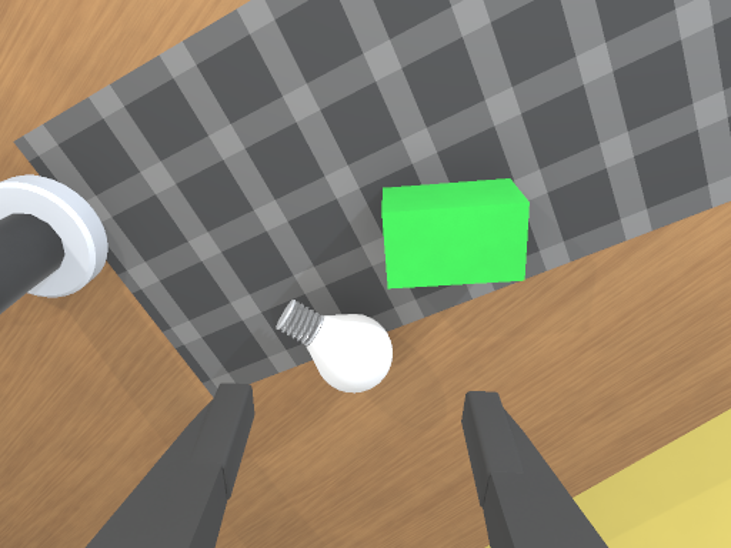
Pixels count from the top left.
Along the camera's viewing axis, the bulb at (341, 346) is 34.1 centimetres out.
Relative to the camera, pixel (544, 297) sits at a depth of 37.4 centimetres.
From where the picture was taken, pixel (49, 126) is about 33.0 centimetres away.
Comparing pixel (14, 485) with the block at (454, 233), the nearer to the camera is the block at (454, 233).
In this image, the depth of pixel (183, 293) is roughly 38.5 centimetres.
